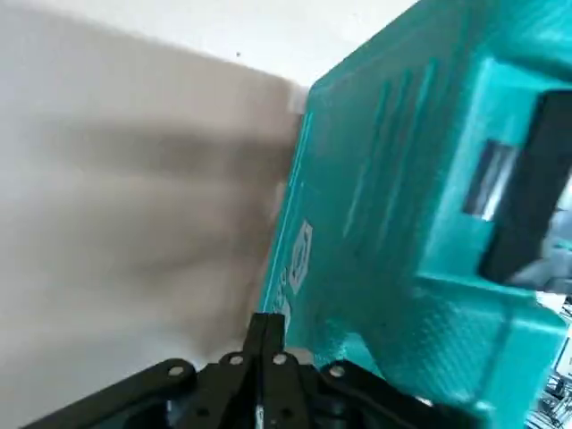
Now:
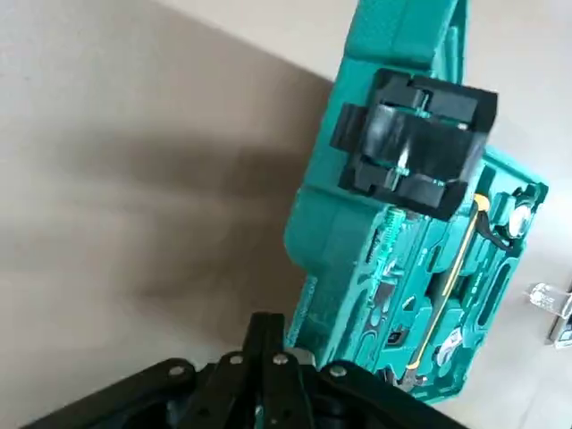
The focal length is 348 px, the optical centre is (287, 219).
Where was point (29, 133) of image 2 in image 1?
out of view
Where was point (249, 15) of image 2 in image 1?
out of view
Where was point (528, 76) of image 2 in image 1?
hidden
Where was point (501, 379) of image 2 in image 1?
hidden
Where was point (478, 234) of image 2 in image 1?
hidden
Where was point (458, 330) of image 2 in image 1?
hidden
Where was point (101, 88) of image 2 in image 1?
out of view
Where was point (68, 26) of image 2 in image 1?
out of view
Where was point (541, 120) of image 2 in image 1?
hidden
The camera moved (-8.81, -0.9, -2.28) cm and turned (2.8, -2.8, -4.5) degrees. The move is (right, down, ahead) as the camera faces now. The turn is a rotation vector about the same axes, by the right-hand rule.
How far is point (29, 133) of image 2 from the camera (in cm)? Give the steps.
Match in image 1: out of view, so can't triangulate
Estimated depth ≈ 19.6 cm
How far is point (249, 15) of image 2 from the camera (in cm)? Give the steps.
Match in image 1: out of view, so can't triangulate
Estimated depth ≈ 23.8 cm
